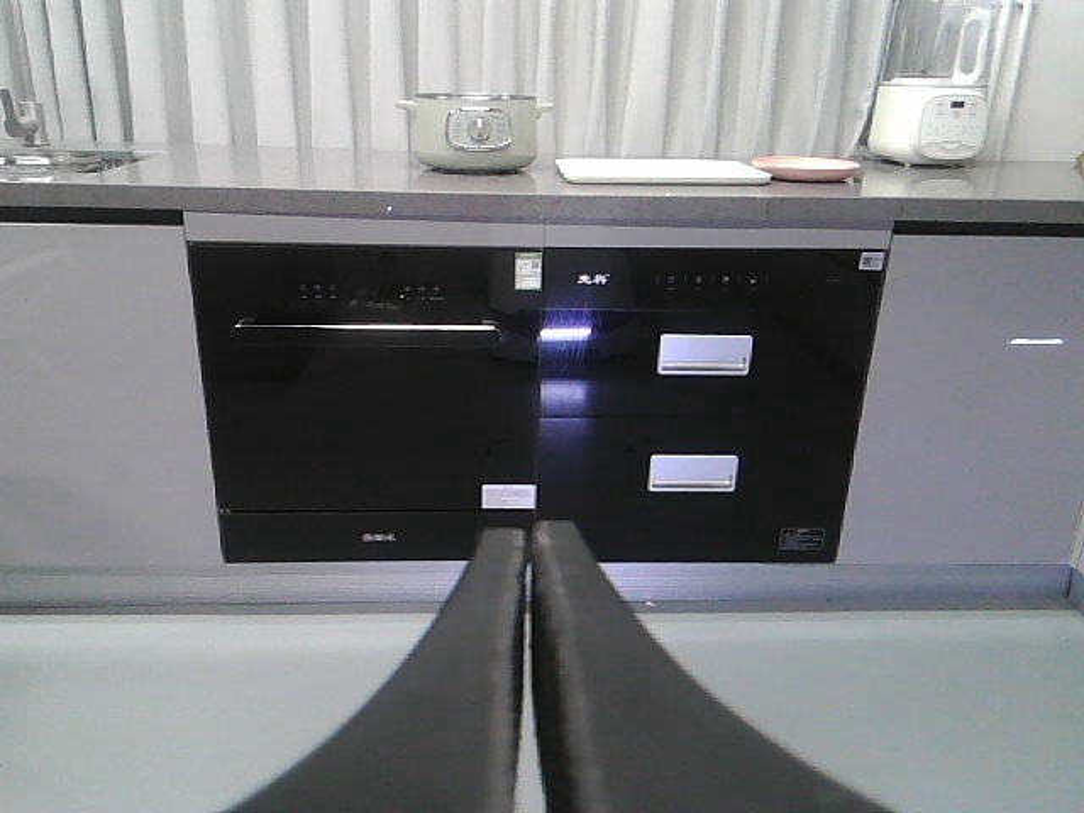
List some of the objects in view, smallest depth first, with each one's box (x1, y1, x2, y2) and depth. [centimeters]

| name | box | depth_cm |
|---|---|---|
| silver cooking pot | [396, 93, 554, 173] | 151.0 |
| white cutting board | [556, 158, 771, 185] | 153.5 |
| pink plate | [752, 156, 860, 181] | 155.1 |
| white kitchen appliance | [867, 0, 1003, 164] | 174.3 |

